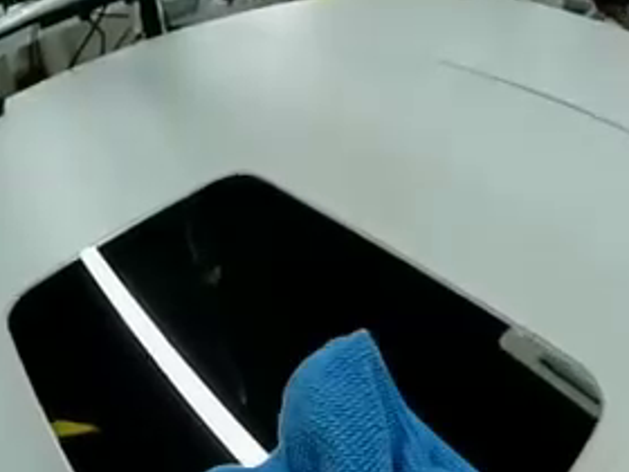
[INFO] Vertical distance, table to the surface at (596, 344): 0 cm.
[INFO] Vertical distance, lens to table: 14 cm.
